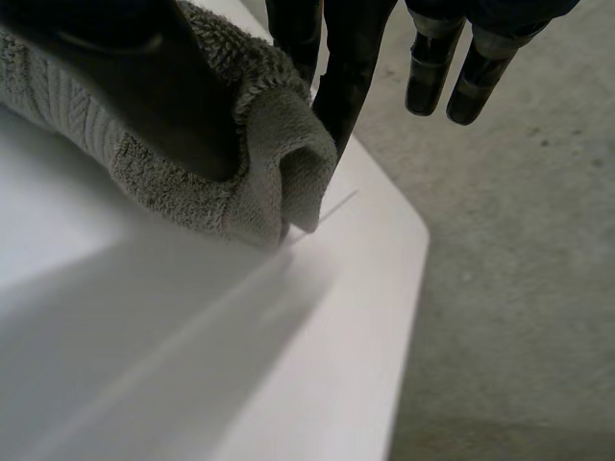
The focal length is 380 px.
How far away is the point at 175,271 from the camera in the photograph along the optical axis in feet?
0.644

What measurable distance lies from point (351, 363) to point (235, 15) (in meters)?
0.533

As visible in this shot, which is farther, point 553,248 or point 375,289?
point 553,248

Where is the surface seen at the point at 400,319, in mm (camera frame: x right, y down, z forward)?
(91, 87, 358)

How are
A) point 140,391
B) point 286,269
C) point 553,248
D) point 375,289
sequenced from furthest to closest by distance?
1. point 553,248
2. point 375,289
3. point 286,269
4. point 140,391

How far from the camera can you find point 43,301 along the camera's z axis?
147mm

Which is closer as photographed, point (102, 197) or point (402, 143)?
point (102, 197)

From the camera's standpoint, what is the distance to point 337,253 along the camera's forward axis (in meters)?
0.328

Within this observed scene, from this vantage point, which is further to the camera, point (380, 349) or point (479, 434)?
point (479, 434)

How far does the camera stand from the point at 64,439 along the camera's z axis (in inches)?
5.17

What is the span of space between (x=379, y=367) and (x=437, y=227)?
1.330 feet

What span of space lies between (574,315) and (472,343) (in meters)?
0.167

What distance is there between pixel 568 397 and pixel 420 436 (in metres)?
0.293

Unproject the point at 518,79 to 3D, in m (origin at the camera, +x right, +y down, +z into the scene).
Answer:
(0.308, -0.214, 0.540)

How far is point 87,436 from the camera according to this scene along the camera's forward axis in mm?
137

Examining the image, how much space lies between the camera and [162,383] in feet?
0.543

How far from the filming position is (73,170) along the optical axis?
182mm

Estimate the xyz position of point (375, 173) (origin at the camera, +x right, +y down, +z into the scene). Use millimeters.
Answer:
(112, -85, 598)

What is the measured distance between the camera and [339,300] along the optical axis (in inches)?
11.52

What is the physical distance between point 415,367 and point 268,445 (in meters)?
0.628

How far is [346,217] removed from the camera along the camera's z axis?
38.7cm

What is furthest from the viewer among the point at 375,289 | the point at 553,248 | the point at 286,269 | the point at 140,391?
the point at 553,248

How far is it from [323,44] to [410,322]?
472 millimetres
